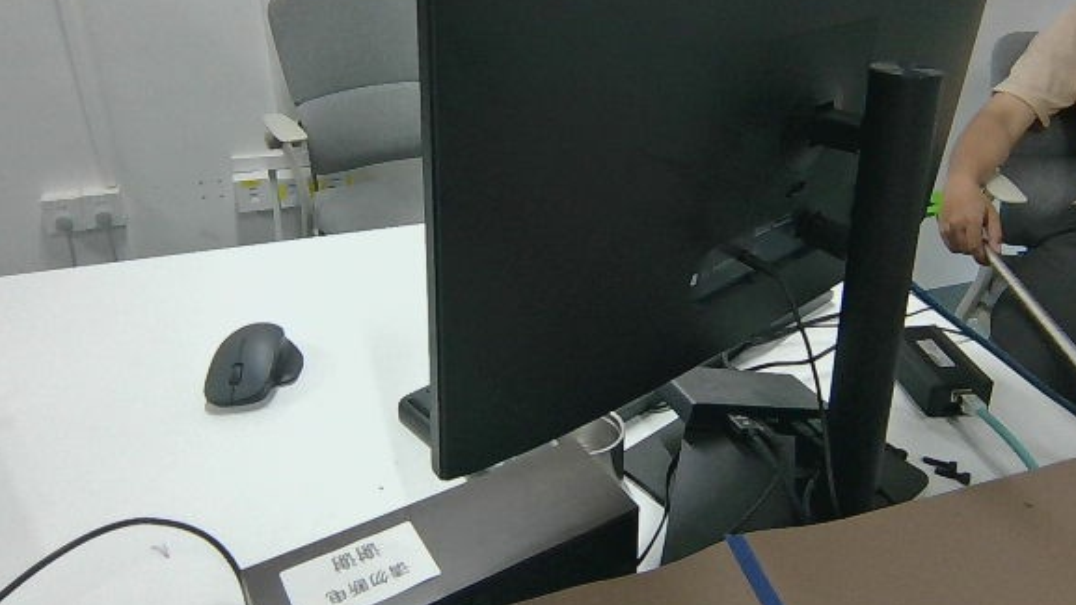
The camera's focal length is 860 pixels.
Of the monitor and the mouse, the more remote from the camera is the mouse.
The mouse is roughly 0.087 m across.
